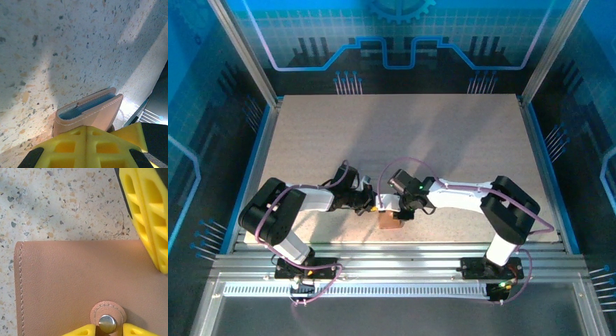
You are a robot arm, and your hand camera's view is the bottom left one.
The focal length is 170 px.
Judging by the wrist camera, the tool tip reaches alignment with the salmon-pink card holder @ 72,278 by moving up.
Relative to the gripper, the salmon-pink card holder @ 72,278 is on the left.
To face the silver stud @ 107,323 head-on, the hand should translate 0.1 centimeters to the left and 0.8 centimeters up.
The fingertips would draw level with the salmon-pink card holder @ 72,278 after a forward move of 1.6 centimeters.
